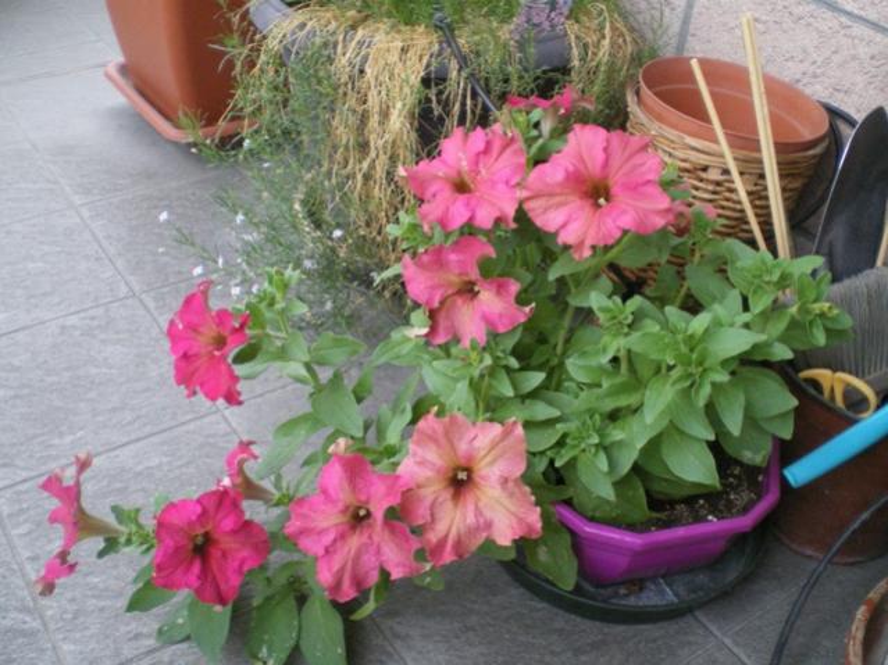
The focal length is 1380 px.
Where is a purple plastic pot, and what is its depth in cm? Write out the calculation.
Location: (660, 544)
Endpoints: (580, 561), (774, 506)
Size in pixels = √((774 - 580)² + (561 - 506)²) = 202 px
Physical size ≈ 18.1 cm
Depth = focal length · physical size / size in pixels = 1380 · 18.1 / 202 = 123.7 cm
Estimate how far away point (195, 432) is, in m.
1.506
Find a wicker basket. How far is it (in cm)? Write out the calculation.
Location: (719, 177)
Endpoints: (628, 129), (794, 203)
Size in pixels = √((794 - 628)² + (203 - 129)²) = 182 px
Physical size ≈ 17.7 cm
Depth = focal length · physical size / size in pixels = 1380 · 17.7 / 182 = 134.2 cm
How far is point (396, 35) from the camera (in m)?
1.487
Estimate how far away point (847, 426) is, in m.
1.220
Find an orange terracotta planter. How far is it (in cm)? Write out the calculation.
Location: (730, 104)
Endpoints: (641, 83), (828, 128)
Size in pixels = √((828 - 641)² + (128 - 83)²) = 192 px
Physical size ≈ 20.2 cm
Depth = focal length · physical size / size in pixels = 1380 · 20.2 / 192 = 145.2 cm
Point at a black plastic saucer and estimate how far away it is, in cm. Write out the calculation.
Location: (648, 592)
Endpoints: (534, 594), (753, 569)
Size in pixels = √((753 - 534)² + (594 - 569)²) = 220 px
Physical size ≈ 20.8 cm
Depth = focal length · physical size / size in pixels = 1380 · 20.8 / 220 = 130.5 cm
